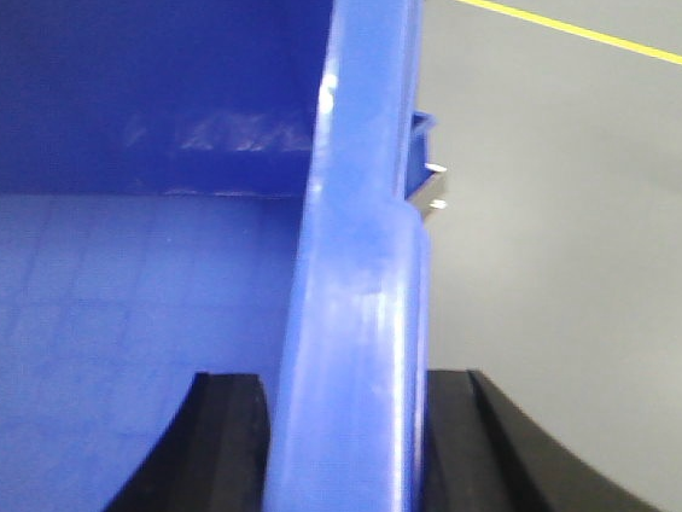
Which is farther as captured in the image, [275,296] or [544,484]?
[275,296]

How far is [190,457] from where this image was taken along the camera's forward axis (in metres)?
0.09

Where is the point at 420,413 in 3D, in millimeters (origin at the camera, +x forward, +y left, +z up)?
(102, -13, -27)

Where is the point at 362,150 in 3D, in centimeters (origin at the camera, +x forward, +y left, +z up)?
(10.2, -0.4, 1.8)

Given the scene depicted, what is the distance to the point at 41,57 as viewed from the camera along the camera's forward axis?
24.8 cm

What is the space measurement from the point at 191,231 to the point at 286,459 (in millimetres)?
235

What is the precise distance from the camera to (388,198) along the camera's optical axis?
0.359 feet

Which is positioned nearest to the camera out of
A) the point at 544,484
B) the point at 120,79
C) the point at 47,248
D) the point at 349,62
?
the point at 544,484

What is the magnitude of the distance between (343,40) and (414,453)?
0.08 m

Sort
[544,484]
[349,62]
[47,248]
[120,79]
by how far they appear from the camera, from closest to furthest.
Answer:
[544,484] < [349,62] < [120,79] < [47,248]

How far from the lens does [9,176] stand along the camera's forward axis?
0.31 meters

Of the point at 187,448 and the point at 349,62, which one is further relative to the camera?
the point at 349,62

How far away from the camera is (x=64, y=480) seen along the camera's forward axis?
260mm

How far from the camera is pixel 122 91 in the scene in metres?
0.26

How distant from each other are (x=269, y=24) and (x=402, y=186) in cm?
13.8

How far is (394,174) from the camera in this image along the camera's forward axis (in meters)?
0.12

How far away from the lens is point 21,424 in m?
0.27

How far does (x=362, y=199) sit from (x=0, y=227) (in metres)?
0.29

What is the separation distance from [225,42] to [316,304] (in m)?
0.16

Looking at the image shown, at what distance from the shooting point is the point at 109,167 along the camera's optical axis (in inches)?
11.50

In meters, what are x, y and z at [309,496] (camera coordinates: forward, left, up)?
(0.093, 0.005, -0.037)

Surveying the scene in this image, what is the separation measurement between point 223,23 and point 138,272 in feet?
0.45

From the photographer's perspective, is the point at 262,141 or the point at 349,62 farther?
the point at 262,141
